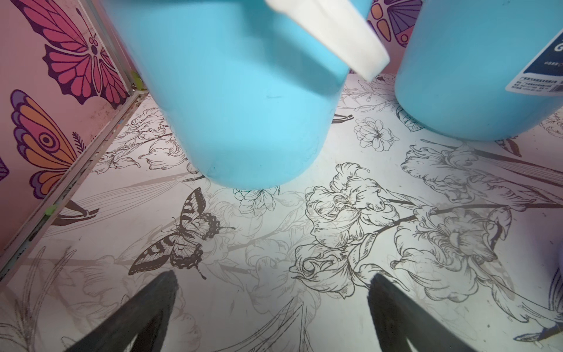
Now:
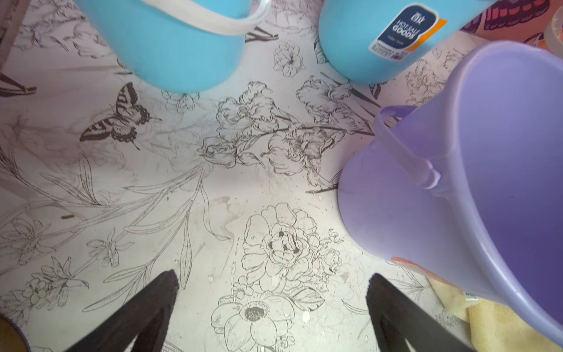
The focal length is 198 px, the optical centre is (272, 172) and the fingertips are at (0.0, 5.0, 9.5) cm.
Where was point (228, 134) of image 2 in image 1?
[329, 237]
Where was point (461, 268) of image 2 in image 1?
out of view
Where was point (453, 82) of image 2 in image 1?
out of view
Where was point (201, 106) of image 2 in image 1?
[284, 203]
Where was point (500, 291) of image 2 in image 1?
out of view
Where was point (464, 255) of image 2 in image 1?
out of view
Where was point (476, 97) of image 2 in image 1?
out of view
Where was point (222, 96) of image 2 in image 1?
[307, 186]
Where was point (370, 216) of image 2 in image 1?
out of view
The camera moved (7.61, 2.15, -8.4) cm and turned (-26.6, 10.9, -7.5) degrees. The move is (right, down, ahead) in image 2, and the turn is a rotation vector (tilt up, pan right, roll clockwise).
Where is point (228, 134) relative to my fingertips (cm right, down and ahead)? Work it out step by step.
Same point in image 1: (329, 237)
Lens distortion: small
Without the rotation = (329, 237) rotated by (26.6, -10.9, 7.5) degrees = (285, 146)
Disparity in x = 285 − 228 = 57 px
Pixels from centre = 285 − 272 = 13 px
Depth = (focal length × move right − pixels from centre × move ahead) ÷ disparity = (198 × 7.61 − 13 × (-8.4)) ÷ 57 = (1506.78 − (-109.2)) ÷ 57 = 1615.98 ÷ 57 = 28.4 cm
Right of the camera ≈ -6.3 cm
Down from the camera ≈ -5.2 cm
From the fingertips = (right, down, depth) − fingertips = (-6.3, -5.2, 28.4) − (0.0, 5.0, 9.5) = (-6.3, -10.2, 18.9) cm
Between the fingers? no
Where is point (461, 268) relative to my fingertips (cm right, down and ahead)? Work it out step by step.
Same point in image 1: out of view, so can't triangulate
Estimated depth ≈ 13.6 cm
Right of the camera ≈ 13.1 cm
Down from the camera ≈ 6.2 cm
From the fingertips = (right, down, depth) − fingertips = (13.1, 6.2, 13.6) − (0.0, 5.0, 9.5) = (13.1, 1.2, 4.1) cm
Between the fingers? no
